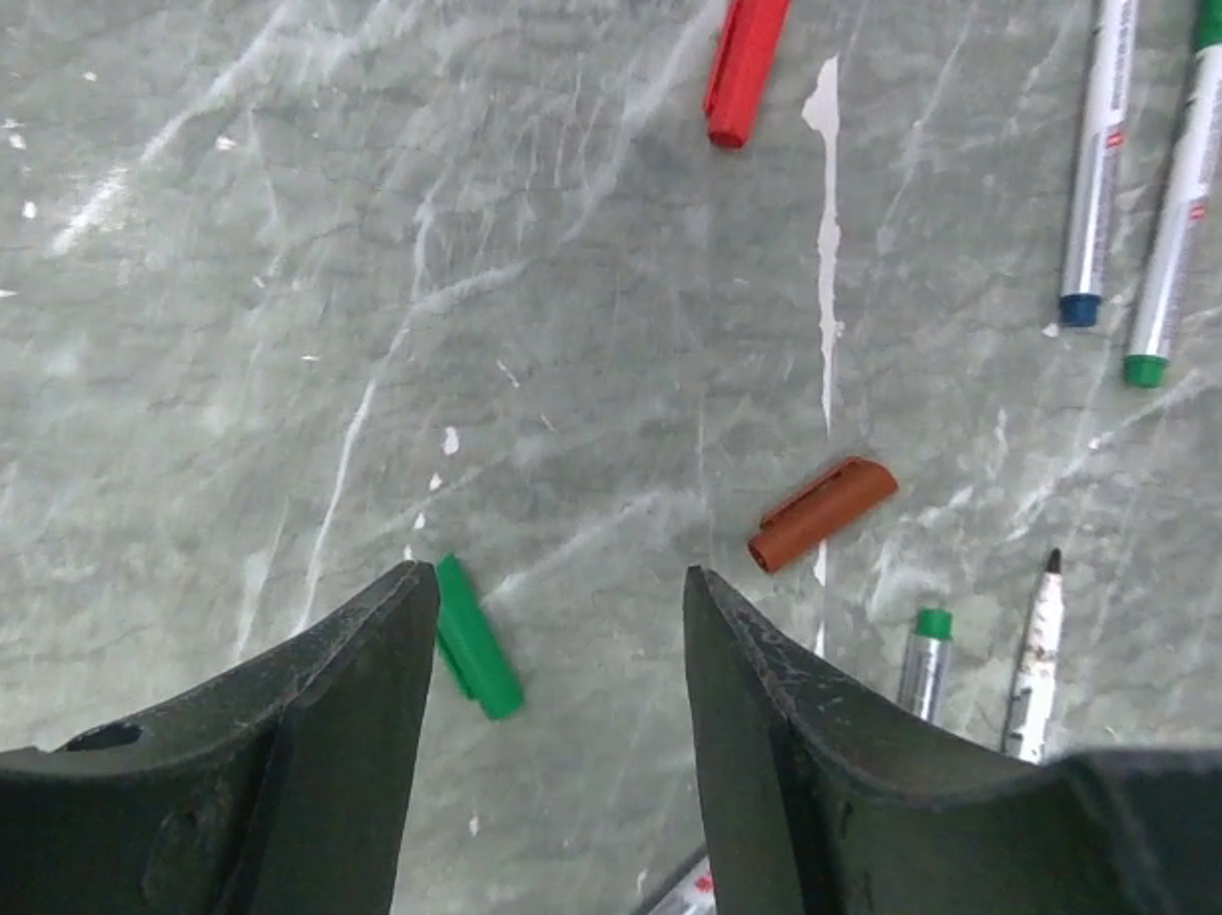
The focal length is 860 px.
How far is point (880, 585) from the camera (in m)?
0.238
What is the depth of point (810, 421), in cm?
23.4
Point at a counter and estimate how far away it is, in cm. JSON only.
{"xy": [112, 319], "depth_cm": 20.3}
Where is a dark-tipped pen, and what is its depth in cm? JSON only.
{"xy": [1035, 668], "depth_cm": 23.9}
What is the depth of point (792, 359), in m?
0.233
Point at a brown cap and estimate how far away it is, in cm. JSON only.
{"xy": [822, 513], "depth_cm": 22.6}
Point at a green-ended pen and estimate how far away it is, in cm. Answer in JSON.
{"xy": [929, 658], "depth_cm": 23.3}
